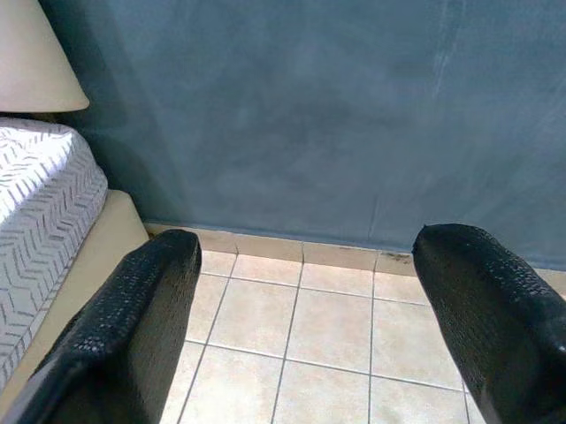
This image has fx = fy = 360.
A string stretched from point (14, 239) to point (202, 88) would measure 389 mm.
A string stretched from point (325, 123) to point (510, 312) would measure 607 mm.
A string stretched from point (72, 277) to point (52, 162) would measure 215 mm.
Of the two, point (14, 239) and point (202, 88), the farther is point (202, 88).
Between point (510, 312) and point (72, 277), the nearer to the camera turns out to be point (510, 312).
Looking through the camera, point (52, 162) is about 619 mm away.
In this image, the depth of point (120, 293) is roughly 64 mm.
